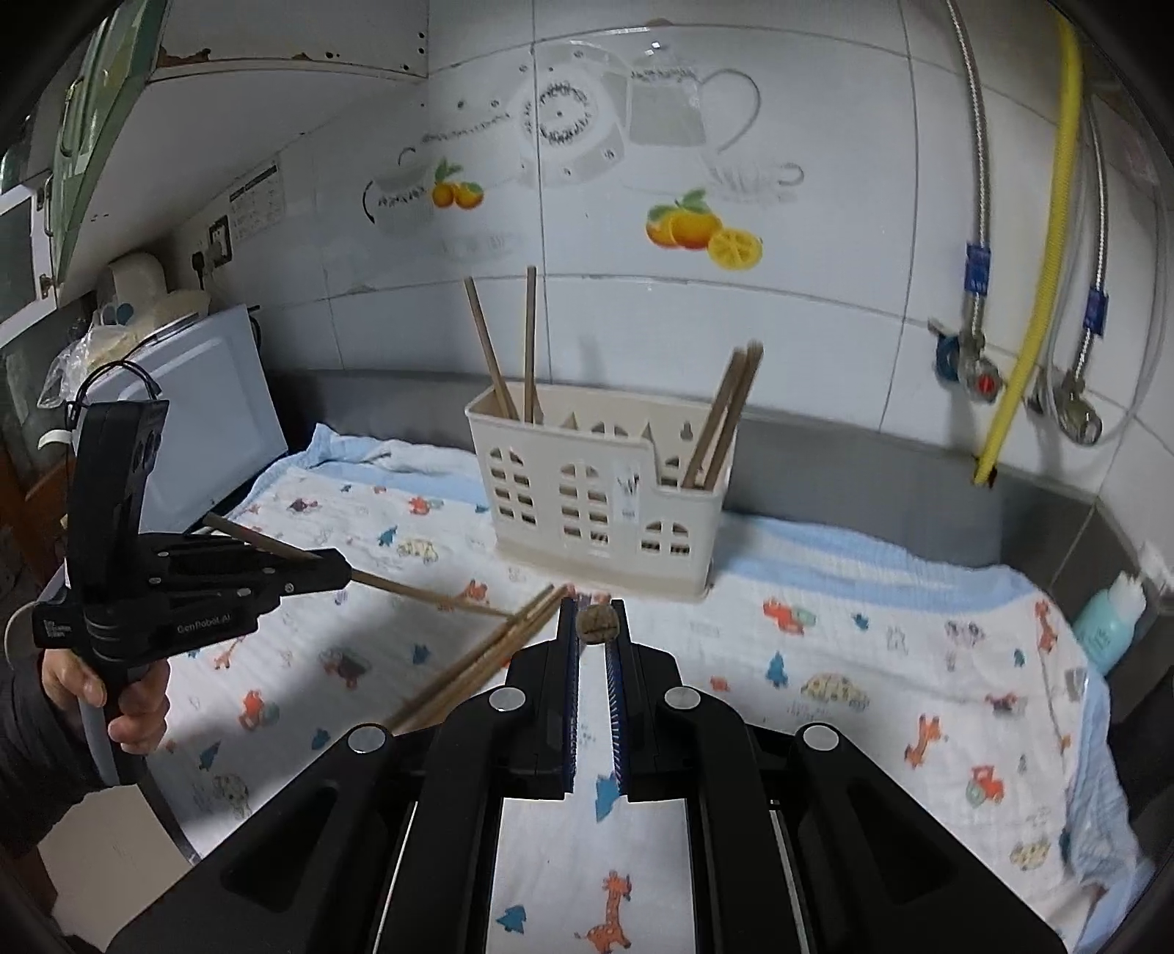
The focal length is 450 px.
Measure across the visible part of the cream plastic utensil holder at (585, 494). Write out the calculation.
Physical size ≈ 15.2 cm
Opposite edges: (579, 576), (605, 390)
Size in the image = √((605 - 579)² + (576 - 390)²) = 188 px
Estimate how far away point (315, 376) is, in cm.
55.2
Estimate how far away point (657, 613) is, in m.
0.347
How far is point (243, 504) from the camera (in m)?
0.485
